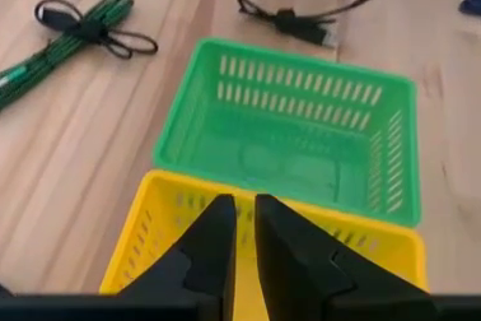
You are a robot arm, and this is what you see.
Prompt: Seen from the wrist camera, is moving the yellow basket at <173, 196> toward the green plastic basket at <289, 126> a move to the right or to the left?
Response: Right

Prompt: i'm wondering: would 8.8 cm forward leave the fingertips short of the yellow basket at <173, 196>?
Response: Yes

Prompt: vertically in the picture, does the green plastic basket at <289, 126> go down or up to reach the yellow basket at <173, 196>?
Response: Down

